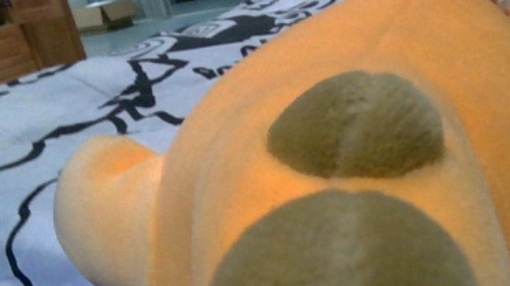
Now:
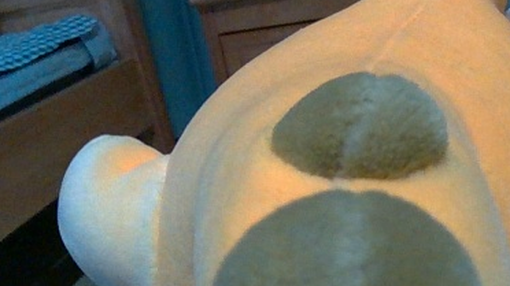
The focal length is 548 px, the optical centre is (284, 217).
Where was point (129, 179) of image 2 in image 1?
moved
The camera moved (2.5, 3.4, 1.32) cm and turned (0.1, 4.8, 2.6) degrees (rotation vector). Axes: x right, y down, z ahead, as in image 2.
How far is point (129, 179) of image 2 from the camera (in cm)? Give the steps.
Same point in image 1: it moved, so can't triangulate
Depth ≈ 14.3 cm
